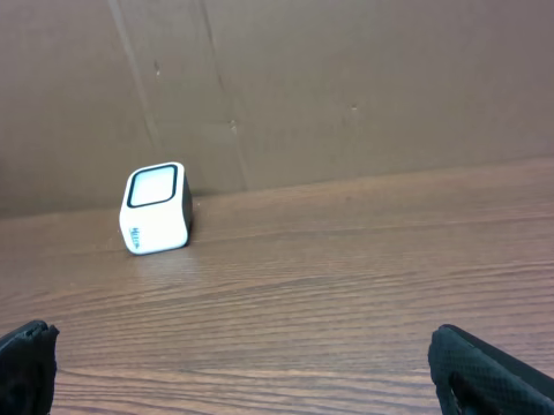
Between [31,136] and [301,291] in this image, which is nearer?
[301,291]

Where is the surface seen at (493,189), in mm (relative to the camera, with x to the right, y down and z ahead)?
(286, -24, 513)

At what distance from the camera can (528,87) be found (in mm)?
529

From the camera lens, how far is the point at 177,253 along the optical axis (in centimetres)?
50.3

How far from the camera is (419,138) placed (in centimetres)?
57.9

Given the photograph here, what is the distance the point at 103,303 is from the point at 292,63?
16.35 inches

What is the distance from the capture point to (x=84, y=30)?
0.562m

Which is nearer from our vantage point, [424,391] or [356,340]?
[424,391]

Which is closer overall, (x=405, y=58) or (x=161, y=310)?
(x=161, y=310)

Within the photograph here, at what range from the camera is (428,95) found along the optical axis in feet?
1.800

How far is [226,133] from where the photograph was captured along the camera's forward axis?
61.3 cm

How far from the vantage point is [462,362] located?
0.277 feet

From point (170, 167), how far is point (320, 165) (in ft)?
0.787

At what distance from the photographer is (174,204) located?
0.500m

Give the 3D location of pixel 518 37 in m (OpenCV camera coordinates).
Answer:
(0.313, -0.221, 0.502)

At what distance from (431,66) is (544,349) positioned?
0.386m

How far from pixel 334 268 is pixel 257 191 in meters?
0.260

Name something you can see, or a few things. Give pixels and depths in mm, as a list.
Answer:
- scanner (155,208): 496 mm
- brown cardboard wall (349,80): 552 mm
